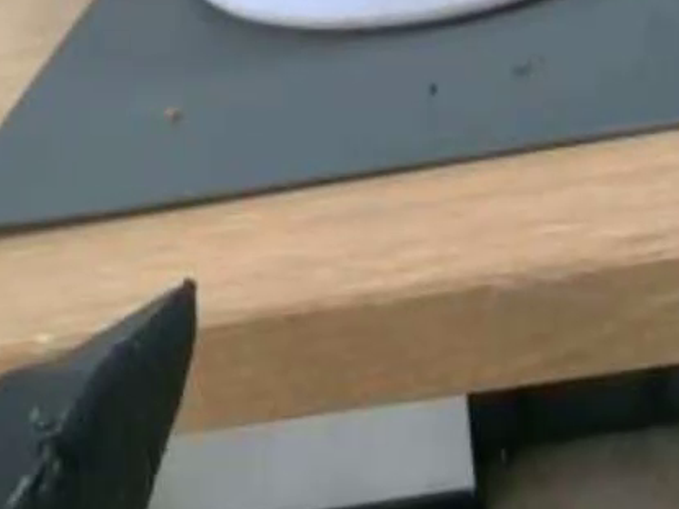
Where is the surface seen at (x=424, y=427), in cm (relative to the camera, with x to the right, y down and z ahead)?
(12.1, 18.2, 110.3)

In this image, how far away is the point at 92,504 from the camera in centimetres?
9.8

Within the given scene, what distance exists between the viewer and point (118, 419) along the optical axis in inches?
4.14

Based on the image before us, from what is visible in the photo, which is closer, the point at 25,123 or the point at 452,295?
the point at 452,295

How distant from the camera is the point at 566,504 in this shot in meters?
1.11

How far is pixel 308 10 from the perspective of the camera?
268 mm

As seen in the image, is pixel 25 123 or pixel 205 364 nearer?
pixel 205 364

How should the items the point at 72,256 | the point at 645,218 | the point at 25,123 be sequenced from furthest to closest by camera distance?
the point at 25,123 > the point at 72,256 > the point at 645,218

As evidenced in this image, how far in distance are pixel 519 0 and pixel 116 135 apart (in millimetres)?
132

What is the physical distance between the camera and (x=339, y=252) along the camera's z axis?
7.69 inches

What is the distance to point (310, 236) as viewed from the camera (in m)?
0.20

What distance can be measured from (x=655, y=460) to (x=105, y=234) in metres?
1.08

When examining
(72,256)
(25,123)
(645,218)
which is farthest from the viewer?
(25,123)

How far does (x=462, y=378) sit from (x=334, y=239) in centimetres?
4.0

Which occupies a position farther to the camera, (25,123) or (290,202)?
(25,123)

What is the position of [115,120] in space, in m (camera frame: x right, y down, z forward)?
(-0.068, -0.031, 0.261)

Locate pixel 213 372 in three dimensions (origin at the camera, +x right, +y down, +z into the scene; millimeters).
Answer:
(-29, 21, 194)

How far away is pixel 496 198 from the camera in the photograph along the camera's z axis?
19.7 cm

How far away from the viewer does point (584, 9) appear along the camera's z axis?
0.26 metres

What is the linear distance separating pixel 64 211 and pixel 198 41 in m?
0.09

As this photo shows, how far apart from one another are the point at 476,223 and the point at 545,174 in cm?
2.3

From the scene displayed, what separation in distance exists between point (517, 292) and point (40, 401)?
0.11 meters

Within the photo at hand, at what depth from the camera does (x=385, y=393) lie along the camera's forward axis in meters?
0.19
